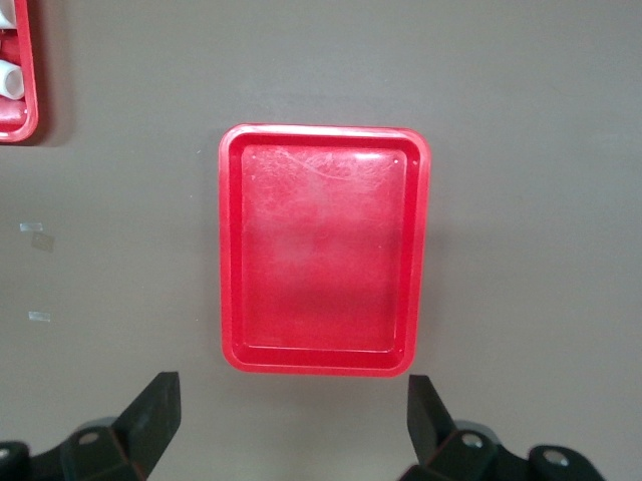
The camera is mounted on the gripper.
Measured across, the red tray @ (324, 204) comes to 26 cm.
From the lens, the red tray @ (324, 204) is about 52 cm away.
